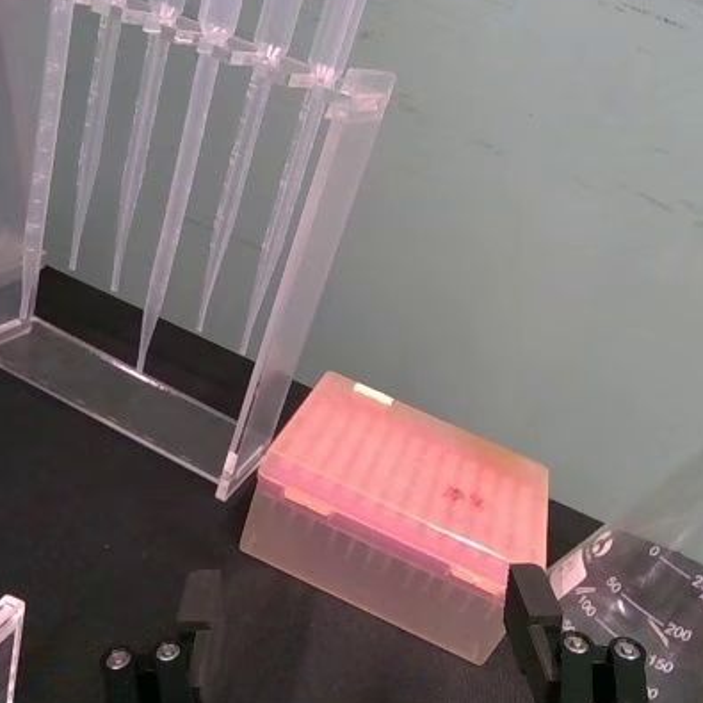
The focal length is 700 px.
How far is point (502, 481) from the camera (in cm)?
30.5
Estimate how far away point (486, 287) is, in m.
0.67
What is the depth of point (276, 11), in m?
0.26
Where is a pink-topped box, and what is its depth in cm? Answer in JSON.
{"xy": [390, 508], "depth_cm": 26.7}
